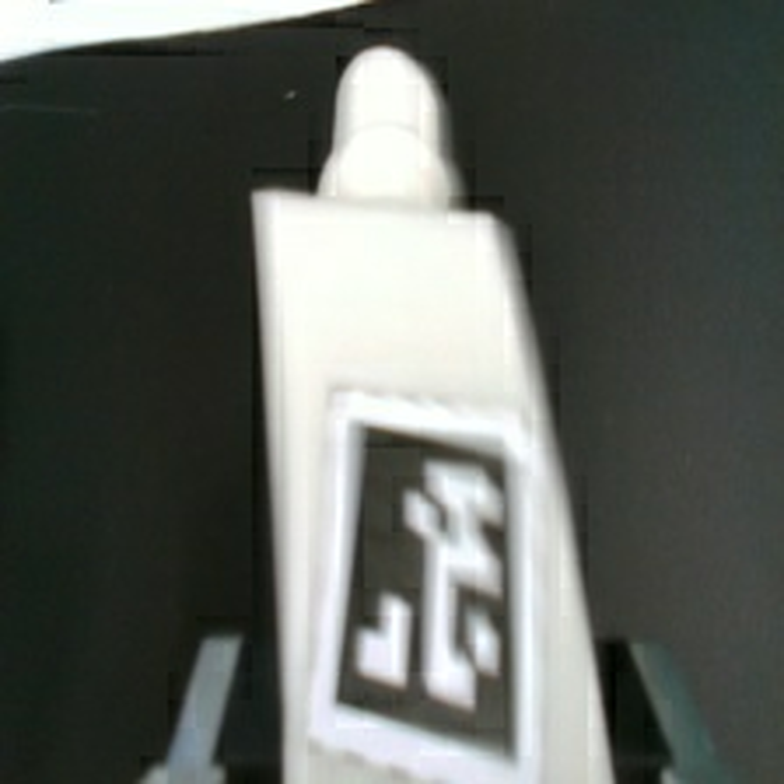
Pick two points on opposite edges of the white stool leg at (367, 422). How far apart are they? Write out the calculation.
Real size ~ 3.6 cm
Endpoints: (267, 428), (546, 413)
Apparent size = sqrt((546 - 267)**2 + (428 - 413)**2) = 279 px
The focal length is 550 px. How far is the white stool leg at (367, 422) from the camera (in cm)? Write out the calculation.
Depth = focal length * real size / apparent size = 550 * 3.6 / 279 = 7.1 cm
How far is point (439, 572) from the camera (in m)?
0.06
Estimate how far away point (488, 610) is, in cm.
6.2
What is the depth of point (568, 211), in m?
0.12
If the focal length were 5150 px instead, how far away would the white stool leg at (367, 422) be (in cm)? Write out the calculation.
Depth = focal length * real size / apparent size = 5150 * 3.6 / 279 = 66.5 cm
